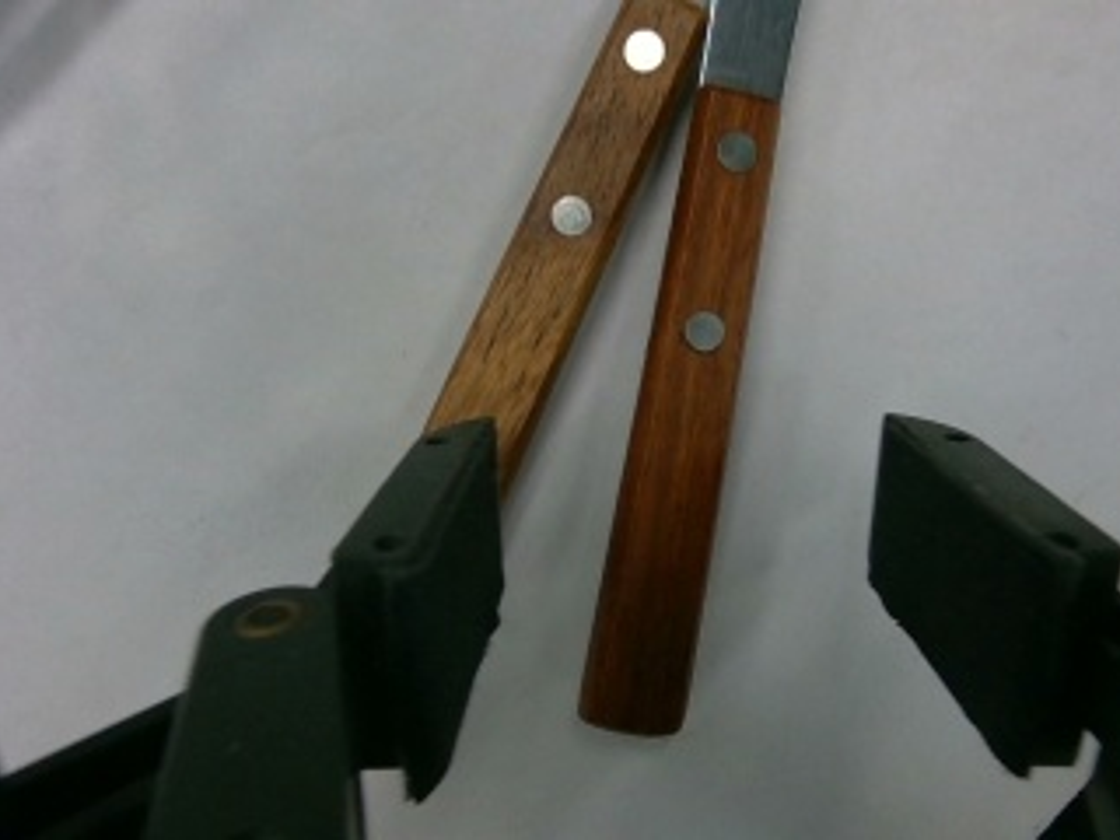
Estimate the distance between the camera and the handle at 645,638. Measure in millimeters. A rough figure will do. Number only.
113
Looking at this picture, how long is the handle at 645,638 in millimeters? A rough figure will do. Number only.
97
Planning a pinch grasp: is the handle at 645,638 narrower than the 30 millimetres finger gap? Yes or no?
yes
